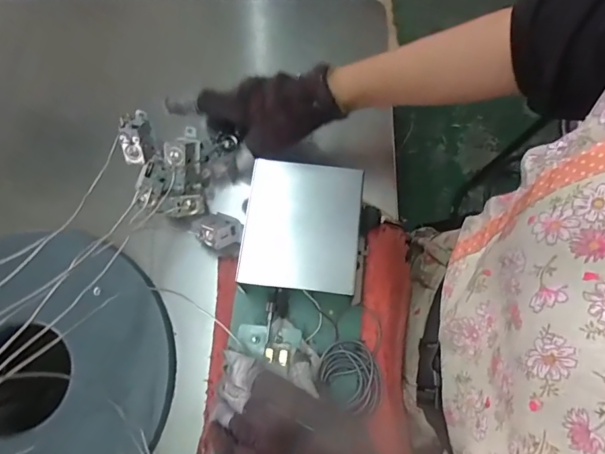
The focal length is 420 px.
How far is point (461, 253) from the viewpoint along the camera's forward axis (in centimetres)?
35.2

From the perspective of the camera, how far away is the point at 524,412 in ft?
0.738

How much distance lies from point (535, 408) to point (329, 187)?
237mm

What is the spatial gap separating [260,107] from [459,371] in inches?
11.32

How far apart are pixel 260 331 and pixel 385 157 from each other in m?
0.284

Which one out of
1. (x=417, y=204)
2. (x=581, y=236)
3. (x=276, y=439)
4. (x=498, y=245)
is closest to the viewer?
(x=581, y=236)

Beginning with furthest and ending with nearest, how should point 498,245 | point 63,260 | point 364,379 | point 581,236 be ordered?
point 63,260, point 364,379, point 498,245, point 581,236

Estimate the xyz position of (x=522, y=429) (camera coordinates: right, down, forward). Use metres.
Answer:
(0.118, 0.109, 0.225)

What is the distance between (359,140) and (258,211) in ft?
0.681

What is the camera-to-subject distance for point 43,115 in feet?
1.736

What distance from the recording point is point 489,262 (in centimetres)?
28.1

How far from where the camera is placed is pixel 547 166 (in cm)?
27.0

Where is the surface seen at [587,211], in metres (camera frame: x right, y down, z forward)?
(0.151, -0.008, 0.222)

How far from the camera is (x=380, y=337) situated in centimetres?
44.8

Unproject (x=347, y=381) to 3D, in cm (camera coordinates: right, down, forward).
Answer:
(4.6, 15.7, 42.7)

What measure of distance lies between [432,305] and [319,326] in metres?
0.119

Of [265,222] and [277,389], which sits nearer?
[277,389]

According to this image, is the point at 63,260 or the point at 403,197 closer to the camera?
the point at 63,260

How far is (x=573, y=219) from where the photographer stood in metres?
0.226

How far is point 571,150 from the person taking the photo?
26.5cm

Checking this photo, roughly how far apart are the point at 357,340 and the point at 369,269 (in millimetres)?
80

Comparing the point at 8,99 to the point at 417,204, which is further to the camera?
the point at 417,204

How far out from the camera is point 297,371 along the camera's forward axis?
0.370 m
